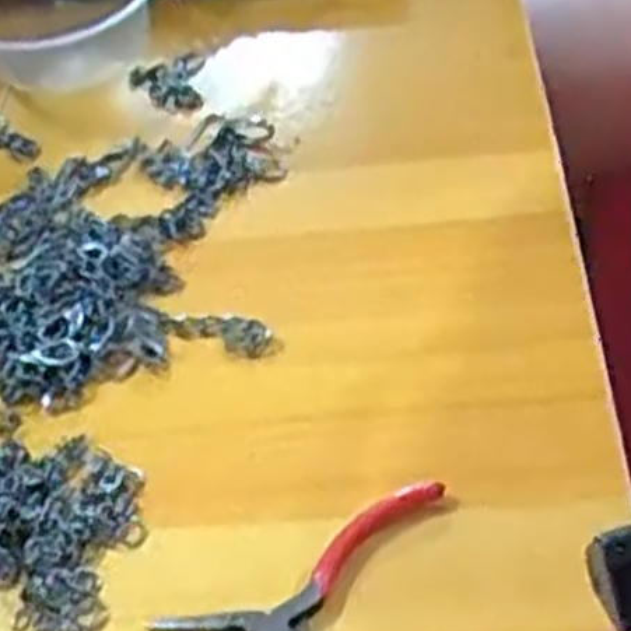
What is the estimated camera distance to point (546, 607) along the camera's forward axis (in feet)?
1.235

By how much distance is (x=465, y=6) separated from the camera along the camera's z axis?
63.3cm

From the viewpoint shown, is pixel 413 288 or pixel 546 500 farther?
pixel 413 288

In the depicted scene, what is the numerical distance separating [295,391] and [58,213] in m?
0.171

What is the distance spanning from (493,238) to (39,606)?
0.805 ft

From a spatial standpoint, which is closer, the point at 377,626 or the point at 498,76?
the point at 377,626

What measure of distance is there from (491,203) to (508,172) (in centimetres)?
2.0

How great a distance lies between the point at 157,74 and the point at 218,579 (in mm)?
326

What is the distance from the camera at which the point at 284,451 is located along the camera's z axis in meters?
0.438

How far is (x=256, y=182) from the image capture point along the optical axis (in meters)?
0.552

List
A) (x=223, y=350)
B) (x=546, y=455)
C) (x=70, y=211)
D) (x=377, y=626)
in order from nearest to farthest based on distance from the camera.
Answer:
(x=377, y=626) → (x=546, y=455) → (x=223, y=350) → (x=70, y=211)

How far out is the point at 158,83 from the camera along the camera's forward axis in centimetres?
62.1

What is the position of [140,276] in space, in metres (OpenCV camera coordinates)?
(-0.079, -0.018, 0.509)

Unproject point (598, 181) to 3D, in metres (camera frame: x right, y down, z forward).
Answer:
(0.208, -0.099, 0.800)

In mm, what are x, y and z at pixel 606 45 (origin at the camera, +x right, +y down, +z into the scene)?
(204, -190, 759)

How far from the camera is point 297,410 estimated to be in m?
0.450

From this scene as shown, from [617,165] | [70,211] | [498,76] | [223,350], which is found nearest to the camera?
[223,350]

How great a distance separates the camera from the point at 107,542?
41.7 centimetres

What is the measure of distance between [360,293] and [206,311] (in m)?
0.068

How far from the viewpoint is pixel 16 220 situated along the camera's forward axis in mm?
552

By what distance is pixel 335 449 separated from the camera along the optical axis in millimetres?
434

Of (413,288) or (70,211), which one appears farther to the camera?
(70,211)

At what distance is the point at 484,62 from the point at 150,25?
0.632ft
